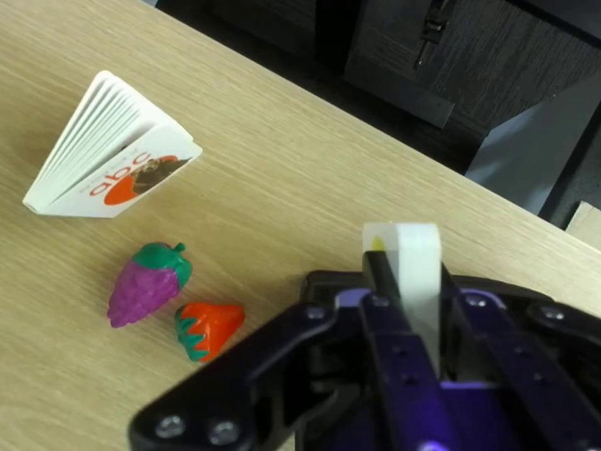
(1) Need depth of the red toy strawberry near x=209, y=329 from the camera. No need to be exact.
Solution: Approximately 0.33 metres
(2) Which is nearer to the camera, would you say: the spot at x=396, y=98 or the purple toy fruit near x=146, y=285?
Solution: The purple toy fruit near x=146, y=285
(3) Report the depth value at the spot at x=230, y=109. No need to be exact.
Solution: Approximately 0.37 metres
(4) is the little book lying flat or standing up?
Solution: standing up, pages fanned out
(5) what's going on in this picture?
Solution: a black gripper is holding a white object over a light wooden table, with a small abc book and two toy fruits nearby.
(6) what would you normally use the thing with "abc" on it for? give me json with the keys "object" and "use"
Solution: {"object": "small abc board book", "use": "reading and helping young kids learn the alphabet"}
